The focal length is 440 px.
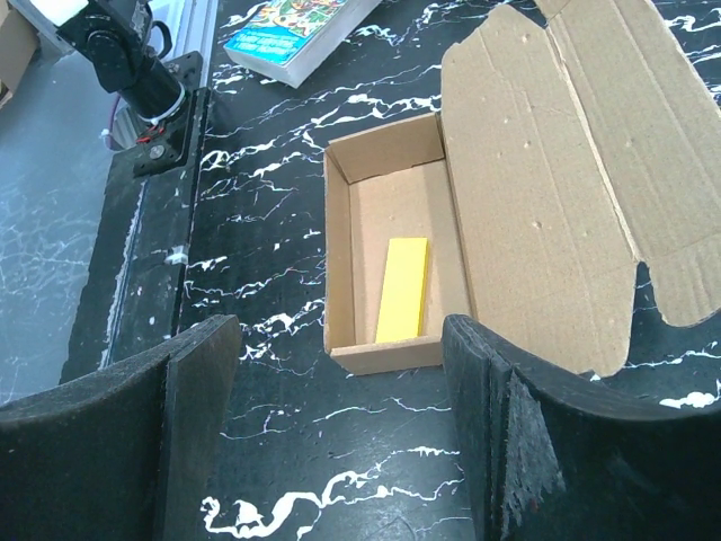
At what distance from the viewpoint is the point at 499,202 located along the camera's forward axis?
0.267 m

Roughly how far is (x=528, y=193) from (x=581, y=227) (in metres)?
0.042

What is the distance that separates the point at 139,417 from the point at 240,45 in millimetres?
539

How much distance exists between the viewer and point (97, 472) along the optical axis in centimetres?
7.3

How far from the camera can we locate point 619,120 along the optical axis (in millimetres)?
218

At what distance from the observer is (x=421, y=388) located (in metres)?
0.302

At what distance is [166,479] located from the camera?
9.5 centimetres

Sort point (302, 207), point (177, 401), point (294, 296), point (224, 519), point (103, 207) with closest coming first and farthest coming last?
point (177, 401)
point (224, 519)
point (294, 296)
point (302, 207)
point (103, 207)

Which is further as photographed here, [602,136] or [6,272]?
[6,272]

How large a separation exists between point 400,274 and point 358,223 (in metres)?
0.073

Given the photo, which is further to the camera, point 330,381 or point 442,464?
point 330,381

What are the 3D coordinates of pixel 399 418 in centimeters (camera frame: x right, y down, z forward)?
(2.6, 9.7, 29.8)

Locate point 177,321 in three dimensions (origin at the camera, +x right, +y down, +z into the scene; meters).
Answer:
(-0.167, 0.043, 0.401)

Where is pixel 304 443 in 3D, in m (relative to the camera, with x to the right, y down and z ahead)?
(-0.040, 0.119, 0.311)

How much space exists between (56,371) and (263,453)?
0.245 m

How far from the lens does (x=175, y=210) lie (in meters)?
0.470

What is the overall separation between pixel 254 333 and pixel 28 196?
434mm

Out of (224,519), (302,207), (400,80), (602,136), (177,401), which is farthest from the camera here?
(400,80)

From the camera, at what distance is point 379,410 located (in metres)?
0.305

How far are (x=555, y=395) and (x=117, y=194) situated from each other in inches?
21.59

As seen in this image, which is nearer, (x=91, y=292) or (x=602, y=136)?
(x=602, y=136)

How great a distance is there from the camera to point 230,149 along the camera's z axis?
482 millimetres

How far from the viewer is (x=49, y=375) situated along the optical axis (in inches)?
16.47
